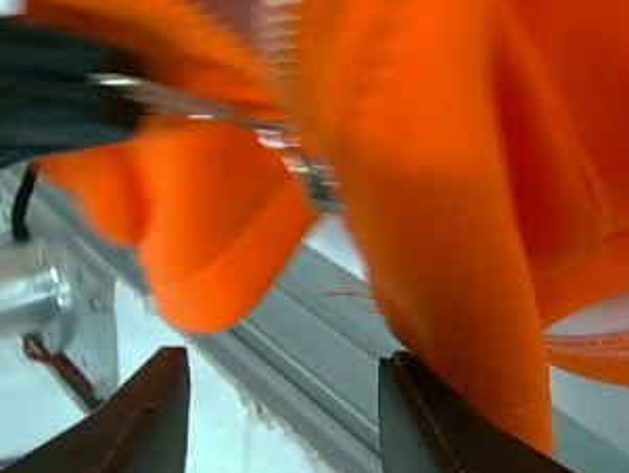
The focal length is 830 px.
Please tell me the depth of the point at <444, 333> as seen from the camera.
From the viewpoint of this photo, the point at <444, 333> is 12.7 centimeters away.
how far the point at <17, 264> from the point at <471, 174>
From the point at <17, 264> to the point at <471, 174> it is 42.6 centimeters.
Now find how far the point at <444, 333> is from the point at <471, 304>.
Straight-line distance, the point at <471, 304> to the point at <444, 333>: 0.7 centimeters.
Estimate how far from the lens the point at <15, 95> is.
From the lens, the point at <15, 95> is about 12.1 centimeters away.
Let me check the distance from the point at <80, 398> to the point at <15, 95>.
The direct distance between the point at <80, 398> and the point at <15, 95> works out to 42.1 centimeters.
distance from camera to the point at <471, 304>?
From the lens, the point at <471, 304> is about 12.4 centimeters away.
